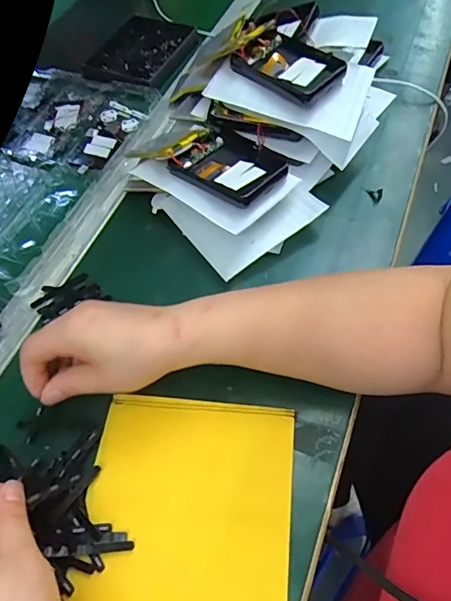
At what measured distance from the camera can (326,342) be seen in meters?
0.35

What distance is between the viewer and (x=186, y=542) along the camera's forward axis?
13.17 inches

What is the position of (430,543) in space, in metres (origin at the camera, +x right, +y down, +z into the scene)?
(0.107, 0.127, 0.245)

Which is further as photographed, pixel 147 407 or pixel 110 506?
pixel 147 407

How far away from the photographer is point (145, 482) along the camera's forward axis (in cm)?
35.6

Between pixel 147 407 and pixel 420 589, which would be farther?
pixel 147 407

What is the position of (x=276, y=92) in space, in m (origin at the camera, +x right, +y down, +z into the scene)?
(0.052, -0.212, 0.477)

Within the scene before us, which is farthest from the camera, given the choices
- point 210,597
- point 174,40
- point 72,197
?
point 174,40

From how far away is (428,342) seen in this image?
33.7 centimetres

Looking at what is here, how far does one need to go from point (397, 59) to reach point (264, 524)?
23.90 inches

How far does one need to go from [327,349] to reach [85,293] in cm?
23.9

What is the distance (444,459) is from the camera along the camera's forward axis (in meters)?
0.29

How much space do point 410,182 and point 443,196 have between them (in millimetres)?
1135

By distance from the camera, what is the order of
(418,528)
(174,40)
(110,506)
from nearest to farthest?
(418,528) → (110,506) → (174,40)

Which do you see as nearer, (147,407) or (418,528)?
(418,528)

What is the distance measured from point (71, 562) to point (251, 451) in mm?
149

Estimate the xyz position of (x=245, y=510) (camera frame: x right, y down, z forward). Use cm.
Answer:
(1.5, 15.4, 34.4)

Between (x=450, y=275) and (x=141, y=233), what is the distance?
0.30 m

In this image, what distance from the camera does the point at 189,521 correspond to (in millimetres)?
341

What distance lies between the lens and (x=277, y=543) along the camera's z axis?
330 millimetres

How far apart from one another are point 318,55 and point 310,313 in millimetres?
311

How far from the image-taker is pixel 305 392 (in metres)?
0.39

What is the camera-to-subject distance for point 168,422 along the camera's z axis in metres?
0.38
